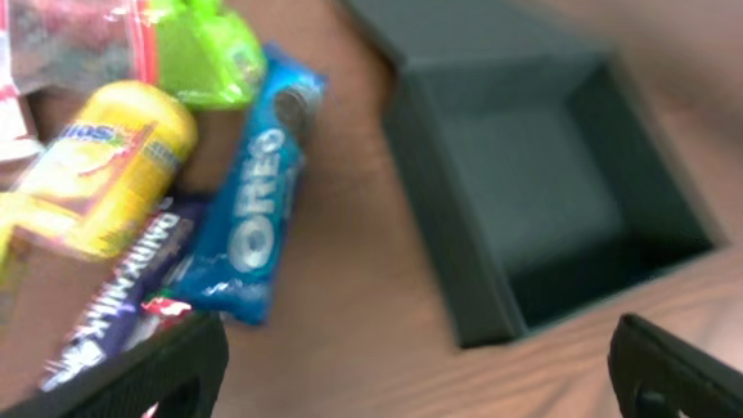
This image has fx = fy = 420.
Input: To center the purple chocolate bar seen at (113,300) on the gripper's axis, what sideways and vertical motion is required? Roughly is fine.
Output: 6 inches to the left / 3 inches down.
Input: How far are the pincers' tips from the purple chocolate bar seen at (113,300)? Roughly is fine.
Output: 8 inches.
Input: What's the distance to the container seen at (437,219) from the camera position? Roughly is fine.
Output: 11 inches.
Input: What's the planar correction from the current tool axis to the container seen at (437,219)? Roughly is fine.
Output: 1 inch to the right / 3 inches down.
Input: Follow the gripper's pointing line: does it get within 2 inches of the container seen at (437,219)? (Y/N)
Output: N.
